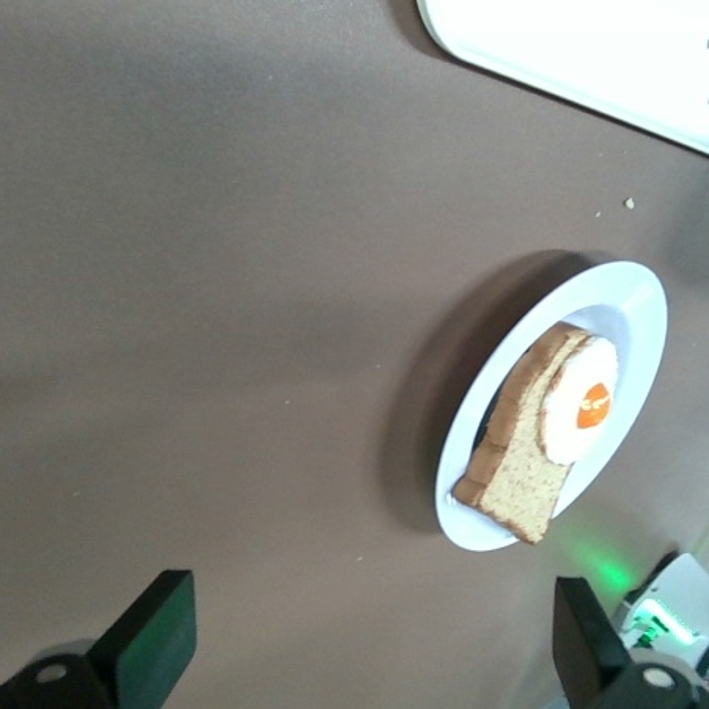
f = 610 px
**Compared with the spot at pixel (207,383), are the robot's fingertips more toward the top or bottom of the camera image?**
bottom

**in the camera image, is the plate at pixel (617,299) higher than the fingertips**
yes

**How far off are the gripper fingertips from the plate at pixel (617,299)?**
about 11.3 inches

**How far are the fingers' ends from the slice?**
about 9.1 inches

